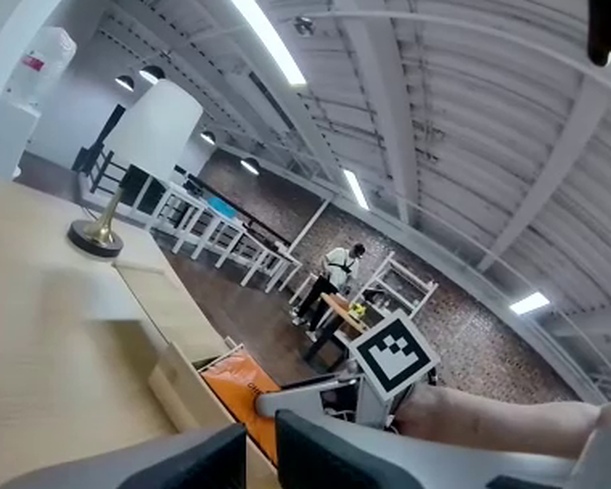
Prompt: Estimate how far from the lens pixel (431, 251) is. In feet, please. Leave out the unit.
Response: 15

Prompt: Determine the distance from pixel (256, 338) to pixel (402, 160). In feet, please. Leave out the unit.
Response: 9

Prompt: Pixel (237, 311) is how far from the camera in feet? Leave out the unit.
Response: 9

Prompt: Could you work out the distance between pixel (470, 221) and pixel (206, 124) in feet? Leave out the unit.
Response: 17

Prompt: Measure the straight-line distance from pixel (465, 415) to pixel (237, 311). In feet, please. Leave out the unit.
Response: 9

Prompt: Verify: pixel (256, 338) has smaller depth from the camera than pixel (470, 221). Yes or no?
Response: Yes

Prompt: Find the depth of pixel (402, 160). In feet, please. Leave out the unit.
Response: 10

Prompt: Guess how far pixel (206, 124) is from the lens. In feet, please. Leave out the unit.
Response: 16

